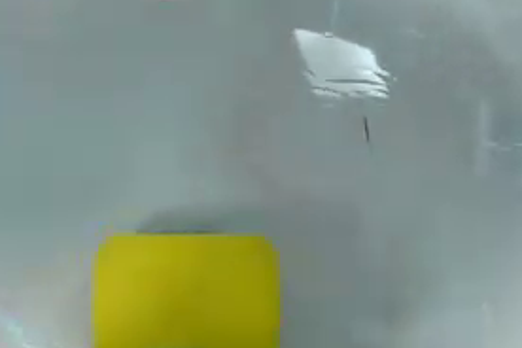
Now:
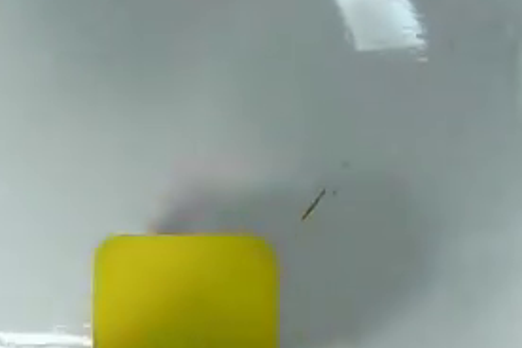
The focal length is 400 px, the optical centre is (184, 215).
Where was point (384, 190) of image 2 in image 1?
hidden
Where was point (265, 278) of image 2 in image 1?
moved
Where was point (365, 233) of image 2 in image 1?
out of view
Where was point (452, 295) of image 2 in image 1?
out of view
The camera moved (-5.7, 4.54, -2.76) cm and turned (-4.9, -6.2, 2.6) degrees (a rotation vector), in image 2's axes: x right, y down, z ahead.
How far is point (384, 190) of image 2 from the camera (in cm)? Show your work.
Same point in image 1: hidden, so can't triangulate
Depth by eye ≈ 15.4 cm
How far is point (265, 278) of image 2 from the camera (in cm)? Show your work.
Same point in image 1: it moved, so can't triangulate
Depth by eye ≈ 9.8 cm
